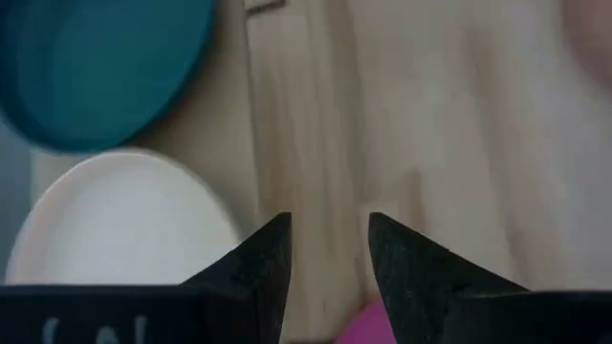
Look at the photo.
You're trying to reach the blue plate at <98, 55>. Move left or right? left
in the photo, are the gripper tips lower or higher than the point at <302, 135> lower
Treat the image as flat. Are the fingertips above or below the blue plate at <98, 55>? below
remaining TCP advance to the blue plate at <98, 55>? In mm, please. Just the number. 161
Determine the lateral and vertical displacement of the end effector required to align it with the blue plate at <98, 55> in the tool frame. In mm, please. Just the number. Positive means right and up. [-175, 61]
